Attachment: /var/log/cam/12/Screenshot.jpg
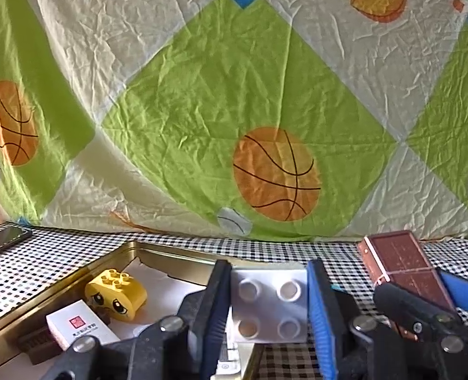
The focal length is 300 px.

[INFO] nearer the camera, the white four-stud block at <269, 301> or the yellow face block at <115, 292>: white four-stud block
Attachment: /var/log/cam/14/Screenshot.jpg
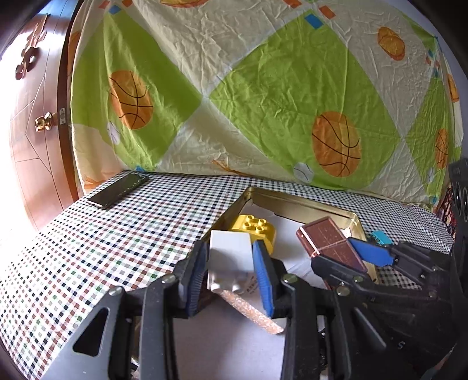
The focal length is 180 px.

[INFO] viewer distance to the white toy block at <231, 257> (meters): 0.114
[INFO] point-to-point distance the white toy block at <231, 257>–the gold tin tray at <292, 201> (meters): 0.203
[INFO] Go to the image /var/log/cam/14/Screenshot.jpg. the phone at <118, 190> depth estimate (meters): 0.348
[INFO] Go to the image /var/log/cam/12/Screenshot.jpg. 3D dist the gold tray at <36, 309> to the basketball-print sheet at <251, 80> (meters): 0.435
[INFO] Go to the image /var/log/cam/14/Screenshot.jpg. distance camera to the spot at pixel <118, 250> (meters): 0.211
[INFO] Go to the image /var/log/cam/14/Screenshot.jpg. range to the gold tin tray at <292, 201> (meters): 0.285
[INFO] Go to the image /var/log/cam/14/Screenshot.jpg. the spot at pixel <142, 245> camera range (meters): 0.228
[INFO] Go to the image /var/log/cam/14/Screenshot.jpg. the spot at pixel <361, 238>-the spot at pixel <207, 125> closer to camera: spot at pixel <361, 238>
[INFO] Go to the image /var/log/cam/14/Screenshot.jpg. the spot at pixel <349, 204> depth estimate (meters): 0.373
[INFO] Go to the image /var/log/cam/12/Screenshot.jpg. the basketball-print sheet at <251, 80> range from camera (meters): 0.460
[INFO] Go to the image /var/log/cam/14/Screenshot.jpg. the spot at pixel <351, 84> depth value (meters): 0.278
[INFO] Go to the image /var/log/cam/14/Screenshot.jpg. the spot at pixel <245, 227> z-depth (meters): 0.207
